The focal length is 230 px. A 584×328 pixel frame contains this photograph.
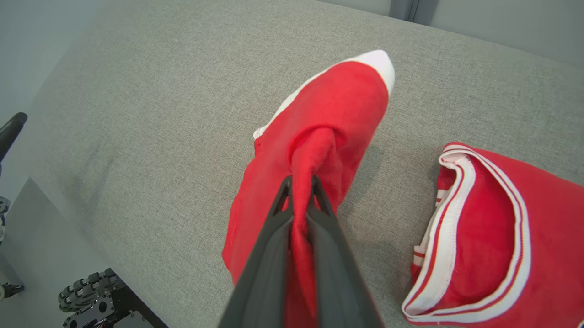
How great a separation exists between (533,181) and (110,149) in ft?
1.404

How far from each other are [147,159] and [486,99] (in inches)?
14.04

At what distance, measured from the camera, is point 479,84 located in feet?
0.675

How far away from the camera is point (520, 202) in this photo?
0.490ft

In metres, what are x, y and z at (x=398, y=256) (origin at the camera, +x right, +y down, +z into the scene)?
(0.088, 0.077, 0.186)

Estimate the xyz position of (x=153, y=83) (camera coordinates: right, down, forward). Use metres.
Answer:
(-0.184, -0.107, 0.297)

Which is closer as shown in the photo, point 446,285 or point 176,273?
point 446,285

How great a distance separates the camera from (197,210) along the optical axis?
234mm

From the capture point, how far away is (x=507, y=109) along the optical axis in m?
0.196

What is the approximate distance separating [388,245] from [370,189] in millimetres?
48

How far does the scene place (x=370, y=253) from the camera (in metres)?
0.192

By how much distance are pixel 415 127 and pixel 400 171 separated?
0.146 ft

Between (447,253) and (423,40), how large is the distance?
205 mm

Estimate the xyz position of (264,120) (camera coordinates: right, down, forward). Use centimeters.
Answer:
(-2.9, -4.6, 24.0)

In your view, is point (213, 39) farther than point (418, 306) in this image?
Yes

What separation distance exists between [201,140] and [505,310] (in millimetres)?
289

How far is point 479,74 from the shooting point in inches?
8.20

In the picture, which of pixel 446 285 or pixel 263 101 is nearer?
pixel 446 285

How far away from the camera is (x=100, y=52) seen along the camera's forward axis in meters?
0.340

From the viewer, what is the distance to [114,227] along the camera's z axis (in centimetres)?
25.8

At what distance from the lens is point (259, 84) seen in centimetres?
25.0
